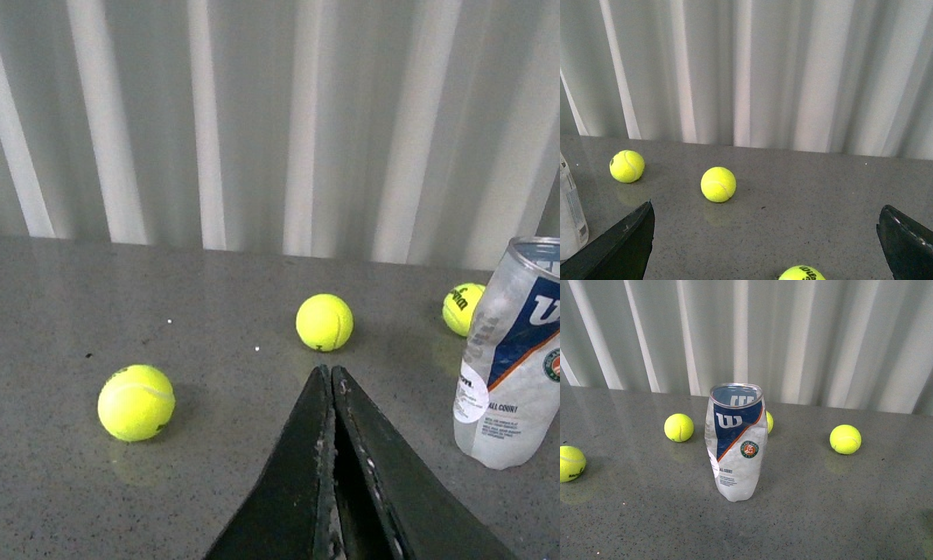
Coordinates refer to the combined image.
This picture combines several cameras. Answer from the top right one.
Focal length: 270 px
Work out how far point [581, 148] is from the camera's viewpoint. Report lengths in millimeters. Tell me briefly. The depth of point [581, 148] is 678 millimeters.
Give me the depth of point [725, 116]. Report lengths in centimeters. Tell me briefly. Point [725, 116] appears at a camera distance of 71.4 centimeters.
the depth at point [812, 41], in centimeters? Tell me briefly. Point [812, 41] lies at roughly 58.7 centimeters from the camera.
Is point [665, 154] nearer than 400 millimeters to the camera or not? no
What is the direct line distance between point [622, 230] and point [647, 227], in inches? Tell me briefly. In the real scene, point [622, 230] and point [647, 227] are separated by 0.5 inches, point to point.
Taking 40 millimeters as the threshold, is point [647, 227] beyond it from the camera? yes
